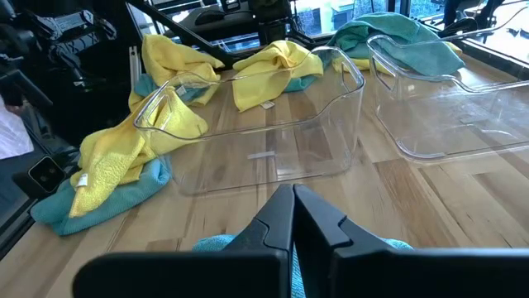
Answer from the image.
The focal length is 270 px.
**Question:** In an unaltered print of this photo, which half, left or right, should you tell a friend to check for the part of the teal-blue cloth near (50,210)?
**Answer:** left

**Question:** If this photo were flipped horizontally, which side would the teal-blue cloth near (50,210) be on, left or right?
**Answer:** right

